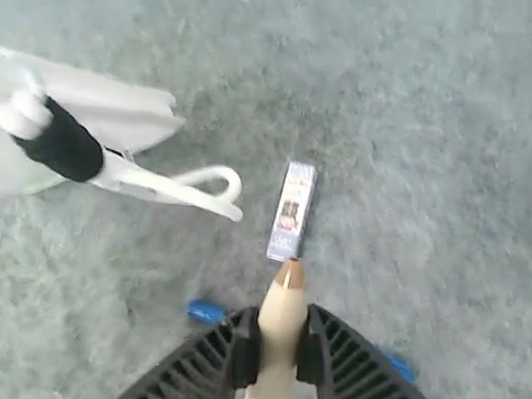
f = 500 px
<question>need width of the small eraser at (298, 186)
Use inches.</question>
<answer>Something like 0.8 in.</answer>
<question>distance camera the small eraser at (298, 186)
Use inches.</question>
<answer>Close to 12.3 in.</answer>
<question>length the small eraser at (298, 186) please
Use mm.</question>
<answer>63 mm end to end.</answer>
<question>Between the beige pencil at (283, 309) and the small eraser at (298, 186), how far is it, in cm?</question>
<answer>Best guess: 19.4 cm.</answer>
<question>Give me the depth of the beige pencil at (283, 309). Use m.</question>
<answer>That's 0.125 m.</answer>
